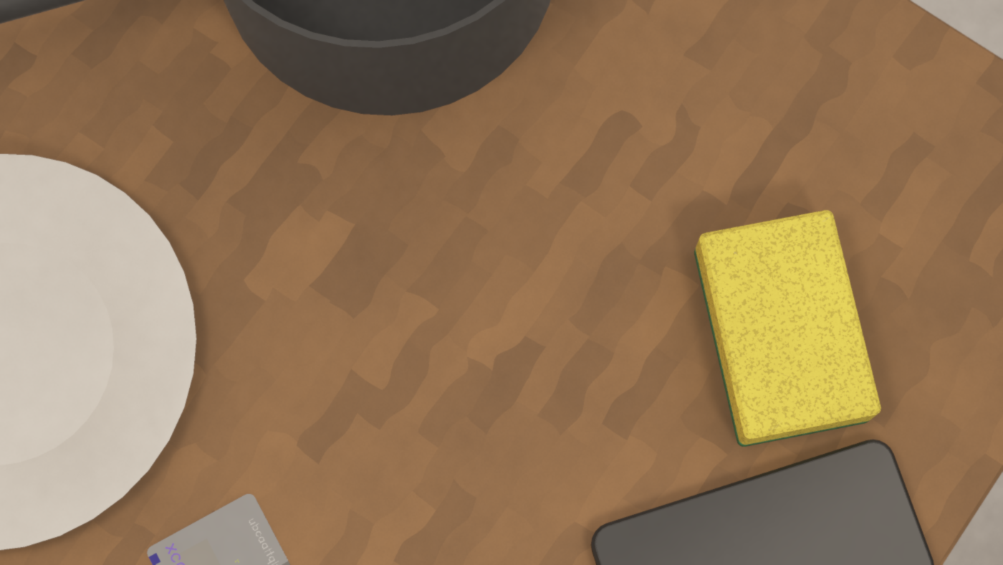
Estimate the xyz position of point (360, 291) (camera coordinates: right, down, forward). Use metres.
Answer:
(-0.066, 0.004, 0.836)

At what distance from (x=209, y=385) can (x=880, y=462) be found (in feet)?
1.008

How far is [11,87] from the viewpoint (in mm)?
860

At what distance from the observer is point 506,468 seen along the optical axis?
0.816 meters

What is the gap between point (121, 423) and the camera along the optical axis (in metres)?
0.810

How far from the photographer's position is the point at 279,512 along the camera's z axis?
31.94 inches

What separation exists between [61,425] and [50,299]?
60 mm

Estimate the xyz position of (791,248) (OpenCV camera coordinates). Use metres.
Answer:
(0.131, -0.015, 0.813)

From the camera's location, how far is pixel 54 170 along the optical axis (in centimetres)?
83.4

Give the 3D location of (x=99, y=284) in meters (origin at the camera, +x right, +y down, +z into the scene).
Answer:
(-0.186, 0.001, 0.831)

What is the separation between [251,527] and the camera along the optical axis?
0.809 m

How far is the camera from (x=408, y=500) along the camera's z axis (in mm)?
813

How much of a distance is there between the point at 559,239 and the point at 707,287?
0.243ft

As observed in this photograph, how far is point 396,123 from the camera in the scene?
856 mm

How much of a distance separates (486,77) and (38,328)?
23.9 centimetres

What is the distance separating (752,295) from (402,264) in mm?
163

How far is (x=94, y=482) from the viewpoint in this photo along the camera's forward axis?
2.629 feet

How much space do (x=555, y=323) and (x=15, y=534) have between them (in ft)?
0.854
